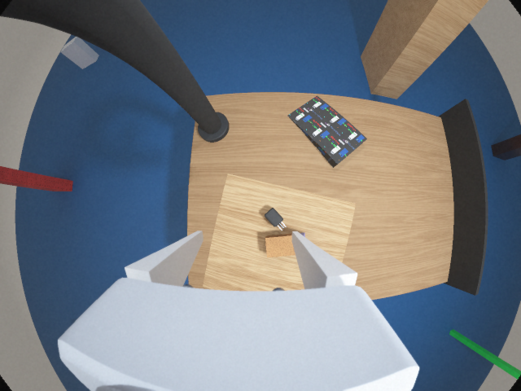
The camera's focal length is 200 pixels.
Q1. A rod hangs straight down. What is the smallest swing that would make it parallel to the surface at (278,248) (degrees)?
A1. 90

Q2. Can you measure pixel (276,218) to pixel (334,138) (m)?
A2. 0.260

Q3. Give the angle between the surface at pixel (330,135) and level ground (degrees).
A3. 12

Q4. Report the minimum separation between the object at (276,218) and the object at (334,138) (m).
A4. 0.190

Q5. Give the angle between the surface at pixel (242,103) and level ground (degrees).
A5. 0

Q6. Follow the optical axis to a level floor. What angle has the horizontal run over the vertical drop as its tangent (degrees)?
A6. 6

